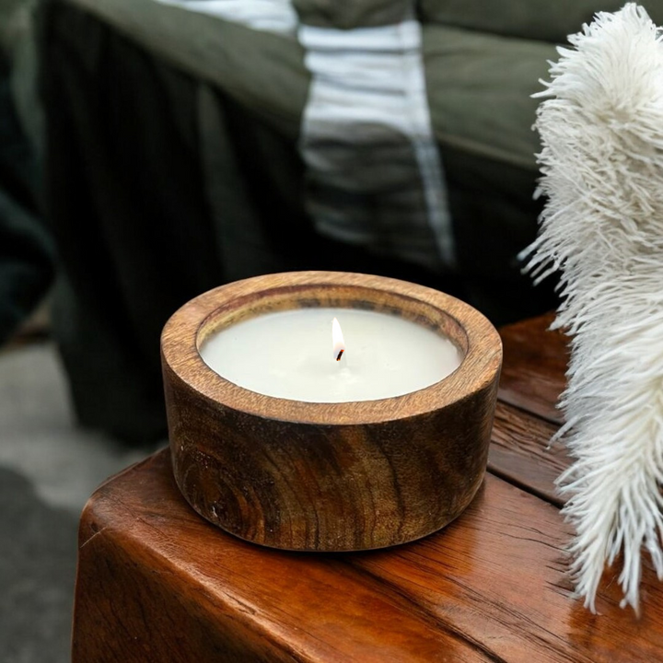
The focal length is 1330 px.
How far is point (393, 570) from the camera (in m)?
0.475
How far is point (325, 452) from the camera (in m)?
0.455
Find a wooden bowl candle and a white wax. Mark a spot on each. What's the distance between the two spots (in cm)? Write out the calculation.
Wooden bowl candle: pixel (321, 435), depth ≈ 45.2 cm
White wax: pixel (314, 364), depth ≈ 51.6 cm
Difference in the image plane ≈ 2.3 cm
Depth difference = 51.6 − 45.2 = 6.4 cm
Total distance = √(difference in the image plane² + depth difference²) = √(2.3² + 6.4²) = 6.8 cm
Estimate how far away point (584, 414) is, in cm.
49.3
